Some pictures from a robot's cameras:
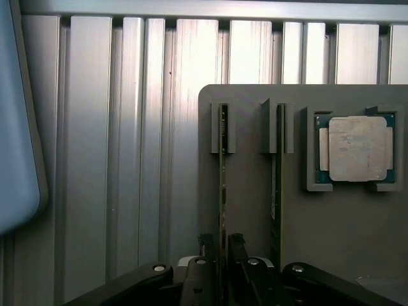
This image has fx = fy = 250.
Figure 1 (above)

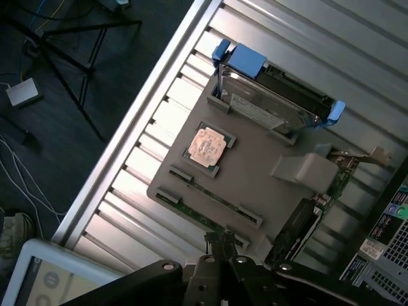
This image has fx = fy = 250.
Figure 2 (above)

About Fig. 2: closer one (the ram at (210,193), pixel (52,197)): The ram at (210,193).
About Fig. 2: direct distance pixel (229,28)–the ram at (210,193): 24.0 cm.
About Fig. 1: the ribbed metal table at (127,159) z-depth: 18.7 cm.
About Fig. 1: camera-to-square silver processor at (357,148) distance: 16.5 cm.
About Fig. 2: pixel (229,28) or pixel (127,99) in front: Pixel (229,28).
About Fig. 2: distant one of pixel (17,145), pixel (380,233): Pixel (17,145).
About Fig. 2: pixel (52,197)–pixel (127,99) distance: 62.0 cm.
